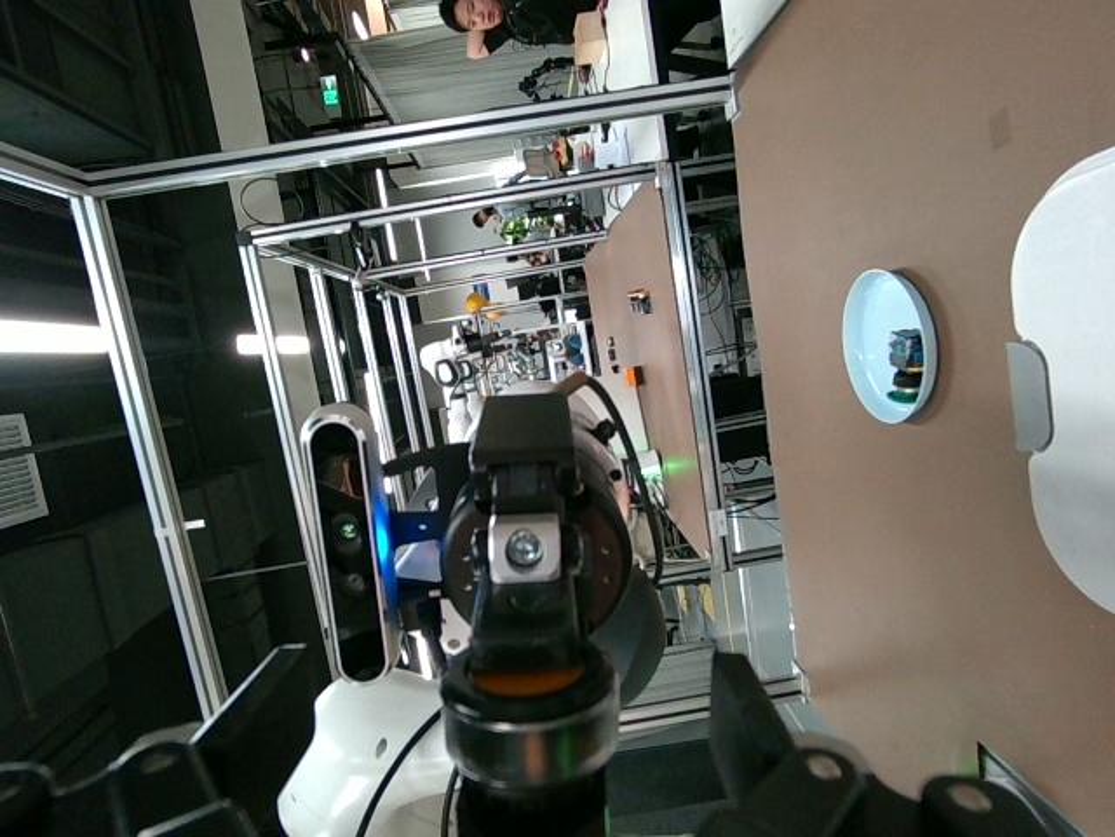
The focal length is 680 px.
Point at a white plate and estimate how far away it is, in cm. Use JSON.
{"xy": [884, 304], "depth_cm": 78.4}
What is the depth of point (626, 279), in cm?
283.3
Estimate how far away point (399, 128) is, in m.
1.20
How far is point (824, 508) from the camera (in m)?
1.09
